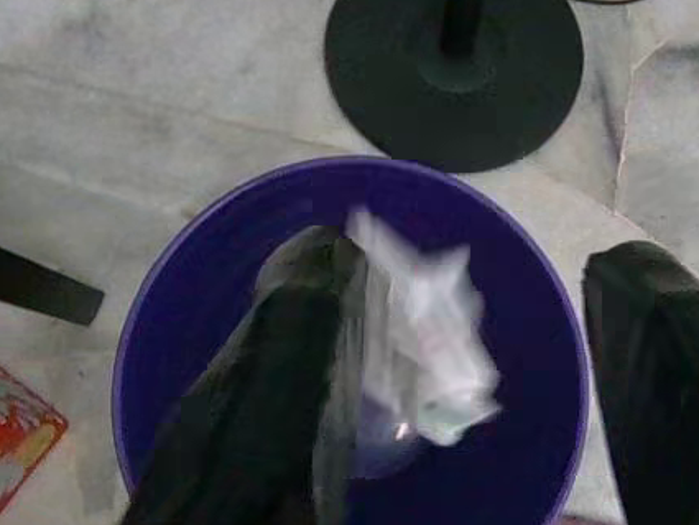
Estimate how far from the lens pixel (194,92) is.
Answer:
The camera is 73.8 cm from pixel (194,92).
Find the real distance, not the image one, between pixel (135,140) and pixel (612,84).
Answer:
About 52.6 cm, straight-line.
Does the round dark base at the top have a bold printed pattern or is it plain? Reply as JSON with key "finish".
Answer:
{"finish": "plain"}
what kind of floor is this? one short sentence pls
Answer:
It's a pale floor with grey, marble-like veining.
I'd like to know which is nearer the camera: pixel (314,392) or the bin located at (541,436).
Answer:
That's pixel (314,392).
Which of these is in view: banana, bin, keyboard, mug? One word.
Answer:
Bin
